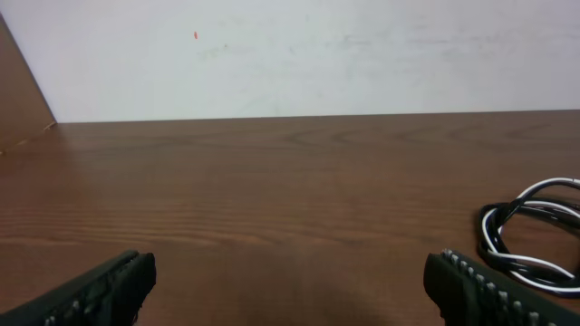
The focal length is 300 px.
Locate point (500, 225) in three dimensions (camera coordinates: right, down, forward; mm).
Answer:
(228, 69, 319)

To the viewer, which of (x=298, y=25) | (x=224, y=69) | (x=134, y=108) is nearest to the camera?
(x=298, y=25)

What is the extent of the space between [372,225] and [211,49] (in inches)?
17.21

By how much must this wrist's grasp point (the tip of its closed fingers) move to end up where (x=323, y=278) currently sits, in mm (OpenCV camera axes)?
(31, 77, 188)

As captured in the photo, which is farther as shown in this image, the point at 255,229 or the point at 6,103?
the point at 6,103

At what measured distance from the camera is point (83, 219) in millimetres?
370

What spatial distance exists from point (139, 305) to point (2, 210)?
0.456 metres

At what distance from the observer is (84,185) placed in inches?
17.12

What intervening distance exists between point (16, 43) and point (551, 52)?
3.314 ft

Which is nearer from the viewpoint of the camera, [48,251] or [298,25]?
[48,251]

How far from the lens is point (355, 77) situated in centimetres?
57.6

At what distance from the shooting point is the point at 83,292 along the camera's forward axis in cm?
6.8

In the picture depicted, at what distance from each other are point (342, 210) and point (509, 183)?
0.237 m

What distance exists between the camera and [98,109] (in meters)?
0.626

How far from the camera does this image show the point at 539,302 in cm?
6.2

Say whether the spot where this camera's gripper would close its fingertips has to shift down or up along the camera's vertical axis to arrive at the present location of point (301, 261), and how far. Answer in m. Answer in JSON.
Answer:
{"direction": "down", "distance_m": 0.067}

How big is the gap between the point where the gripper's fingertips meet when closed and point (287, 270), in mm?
210

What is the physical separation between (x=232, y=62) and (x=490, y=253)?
0.507 meters

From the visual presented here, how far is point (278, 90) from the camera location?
594mm

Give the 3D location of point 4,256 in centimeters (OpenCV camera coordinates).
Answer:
(-31.9, 10.4, 32.3)

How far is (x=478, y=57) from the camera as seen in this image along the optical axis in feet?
1.803

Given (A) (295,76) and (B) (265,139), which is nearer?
(B) (265,139)

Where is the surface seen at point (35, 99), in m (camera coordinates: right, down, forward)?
(-0.529, -0.132, 0.600)

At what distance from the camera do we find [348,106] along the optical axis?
606 mm

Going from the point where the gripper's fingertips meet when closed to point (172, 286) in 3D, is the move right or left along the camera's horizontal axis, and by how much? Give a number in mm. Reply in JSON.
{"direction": "left", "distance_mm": 114}

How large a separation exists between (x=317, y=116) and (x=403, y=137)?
0.594 ft

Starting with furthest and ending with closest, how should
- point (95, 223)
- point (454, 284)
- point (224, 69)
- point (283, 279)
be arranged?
point (224, 69) → point (95, 223) → point (283, 279) → point (454, 284)
